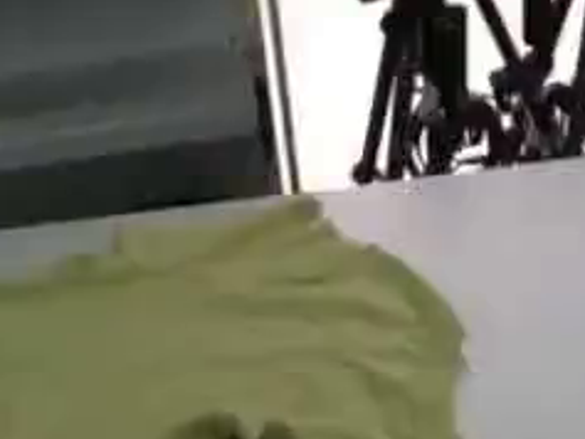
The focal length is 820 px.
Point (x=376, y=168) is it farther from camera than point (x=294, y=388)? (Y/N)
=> Y
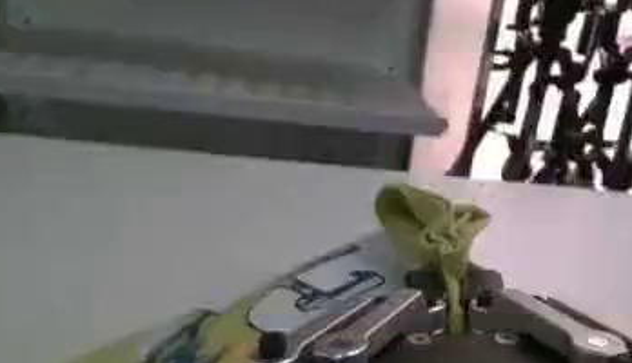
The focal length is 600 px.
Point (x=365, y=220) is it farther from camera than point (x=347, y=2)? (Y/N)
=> N
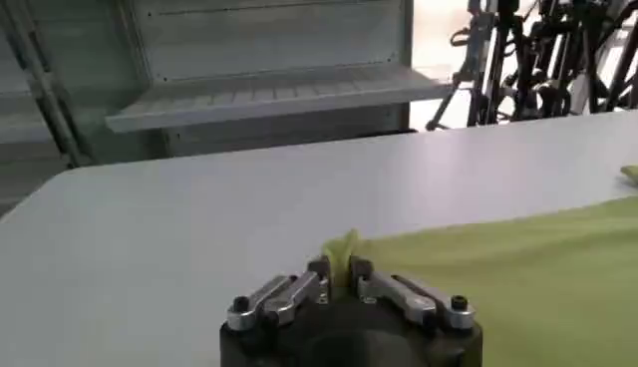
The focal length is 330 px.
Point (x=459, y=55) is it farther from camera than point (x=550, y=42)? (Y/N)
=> Y
